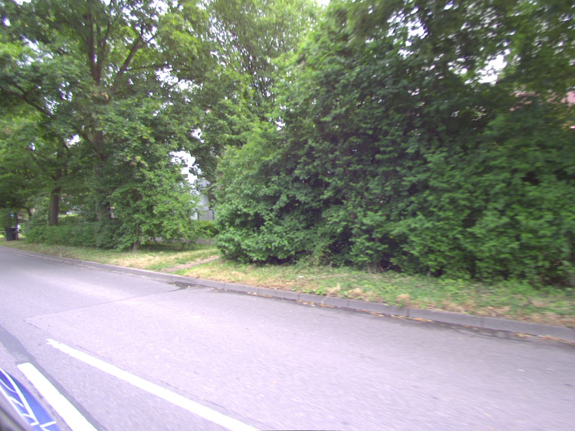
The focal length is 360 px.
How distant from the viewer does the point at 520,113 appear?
5250 mm

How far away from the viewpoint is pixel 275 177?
339 inches

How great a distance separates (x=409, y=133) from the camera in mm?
6446

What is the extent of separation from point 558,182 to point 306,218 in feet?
16.3

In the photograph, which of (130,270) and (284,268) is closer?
(284,268)

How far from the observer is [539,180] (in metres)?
5.70

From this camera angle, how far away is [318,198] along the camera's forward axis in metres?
8.30

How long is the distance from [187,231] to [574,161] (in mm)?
10658

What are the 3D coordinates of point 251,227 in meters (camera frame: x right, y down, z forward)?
(-0.91, 0.30, 9.35)

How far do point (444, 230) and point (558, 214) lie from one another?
1.67 metres

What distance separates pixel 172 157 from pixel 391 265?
28.5 ft

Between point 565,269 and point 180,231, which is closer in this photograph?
point 565,269

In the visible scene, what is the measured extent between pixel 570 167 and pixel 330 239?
15.0 ft

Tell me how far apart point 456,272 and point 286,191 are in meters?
3.99

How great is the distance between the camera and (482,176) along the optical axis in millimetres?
5579

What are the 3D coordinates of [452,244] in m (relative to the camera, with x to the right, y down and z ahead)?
(2.89, 0.50, 6.14)

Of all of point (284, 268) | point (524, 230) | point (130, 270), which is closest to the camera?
point (524, 230)

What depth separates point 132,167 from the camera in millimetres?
12325

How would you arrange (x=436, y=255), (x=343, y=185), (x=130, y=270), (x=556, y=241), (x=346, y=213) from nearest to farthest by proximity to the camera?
1. (x=556, y=241)
2. (x=436, y=255)
3. (x=343, y=185)
4. (x=346, y=213)
5. (x=130, y=270)

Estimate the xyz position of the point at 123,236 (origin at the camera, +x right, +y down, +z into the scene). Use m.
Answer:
(-6.11, 0.78, 13.74)

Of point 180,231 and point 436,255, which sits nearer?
point 436,255

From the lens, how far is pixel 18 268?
506 inches

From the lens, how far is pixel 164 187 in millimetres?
12364
